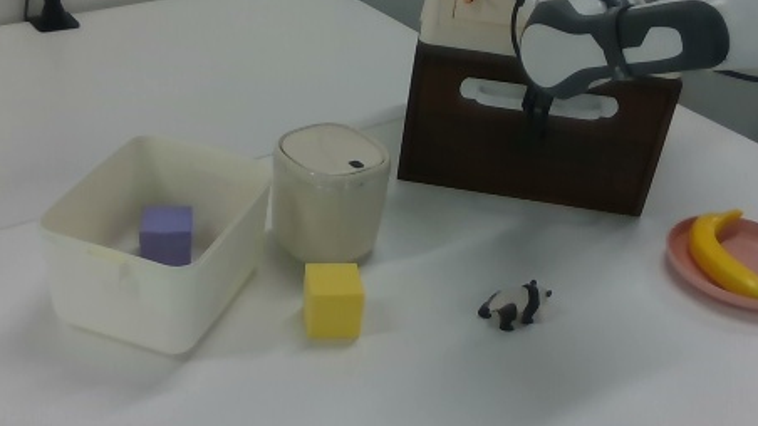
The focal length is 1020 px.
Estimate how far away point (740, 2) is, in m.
0.84
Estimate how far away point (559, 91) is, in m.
1.03
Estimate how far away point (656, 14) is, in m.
0.89
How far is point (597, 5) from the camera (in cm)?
100.7
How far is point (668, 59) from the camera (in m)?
0.90
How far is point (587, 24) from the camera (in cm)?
96.2
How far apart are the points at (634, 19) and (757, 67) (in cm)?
11.3
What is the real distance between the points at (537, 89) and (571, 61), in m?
0.24
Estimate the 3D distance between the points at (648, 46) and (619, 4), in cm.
12.1
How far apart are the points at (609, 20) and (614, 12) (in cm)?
1.2
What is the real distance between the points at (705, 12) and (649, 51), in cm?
6.7
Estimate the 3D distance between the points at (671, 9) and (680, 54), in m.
0.04
